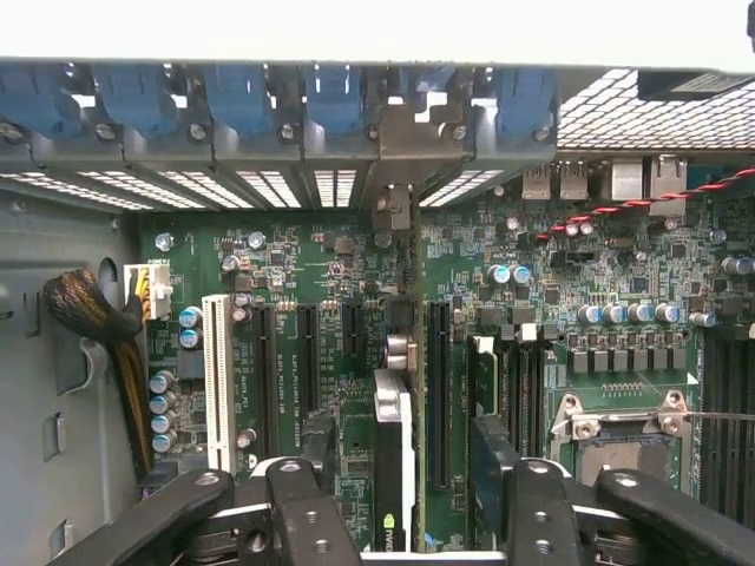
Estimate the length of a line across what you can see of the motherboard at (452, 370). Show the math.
Actual size: about 27.9 cm
Opposite edges: (152, 390), (715, 353)
Size in pixels = sqrt((715 - 152)^2 + (390 - 353)^2) = 564 px
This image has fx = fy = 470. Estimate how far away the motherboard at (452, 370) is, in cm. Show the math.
Depth = focal length * actual size / size in pixels = 470 * 27.9 / 564 = 23.2 cm
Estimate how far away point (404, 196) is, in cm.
15.7
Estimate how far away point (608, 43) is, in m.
0.07
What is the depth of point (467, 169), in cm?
12.5
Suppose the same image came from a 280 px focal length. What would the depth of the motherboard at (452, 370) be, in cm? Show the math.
Depth = focal length * actual size / size in pixels = 280 * 27.9 / 564 = 13.9 cm
